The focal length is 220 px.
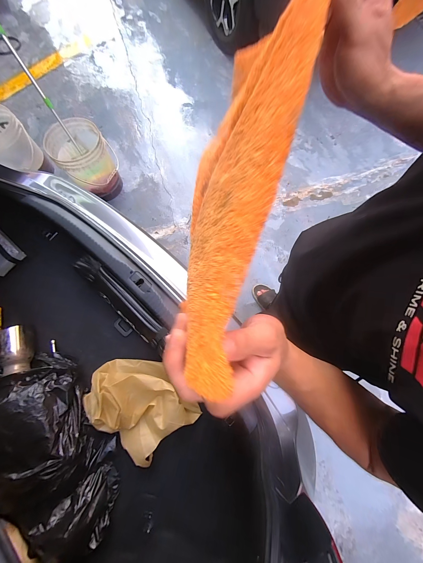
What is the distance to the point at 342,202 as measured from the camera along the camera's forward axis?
4.831 feet

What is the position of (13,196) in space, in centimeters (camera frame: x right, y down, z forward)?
(-64.9, -27.9, 73.1)

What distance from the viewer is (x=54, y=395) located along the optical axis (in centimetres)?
63.9

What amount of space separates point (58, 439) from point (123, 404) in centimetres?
18.8

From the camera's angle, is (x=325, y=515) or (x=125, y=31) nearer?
(x=325, y=515)

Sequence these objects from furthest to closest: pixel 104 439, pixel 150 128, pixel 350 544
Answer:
pixel 150 128, pixel 350 544, pixel 104 439

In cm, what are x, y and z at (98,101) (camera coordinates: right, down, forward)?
(-82.3, -130.5, 162.0)

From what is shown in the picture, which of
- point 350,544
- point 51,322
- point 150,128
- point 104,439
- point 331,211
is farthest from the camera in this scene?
point 150,128

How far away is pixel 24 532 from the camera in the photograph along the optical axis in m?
0.571

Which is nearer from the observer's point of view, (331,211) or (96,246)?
(96,246)

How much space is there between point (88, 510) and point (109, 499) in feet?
0.194

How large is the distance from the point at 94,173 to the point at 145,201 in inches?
12.27

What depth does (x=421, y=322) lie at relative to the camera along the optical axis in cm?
16.2

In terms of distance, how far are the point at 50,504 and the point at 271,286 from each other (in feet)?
3.964

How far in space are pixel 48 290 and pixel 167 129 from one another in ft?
4.564

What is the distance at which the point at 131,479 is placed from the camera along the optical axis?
0.697 m

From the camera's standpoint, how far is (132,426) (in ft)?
2.189

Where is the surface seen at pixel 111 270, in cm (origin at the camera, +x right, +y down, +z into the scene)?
(-31.1, -3.3, 69.6)

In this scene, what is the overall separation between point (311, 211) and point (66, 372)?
1.541m

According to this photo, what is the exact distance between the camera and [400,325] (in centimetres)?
17.5

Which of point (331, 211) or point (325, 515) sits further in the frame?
point (331, 211)

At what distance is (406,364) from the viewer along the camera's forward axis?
0.171 m

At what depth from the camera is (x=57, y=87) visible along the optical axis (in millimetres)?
1653
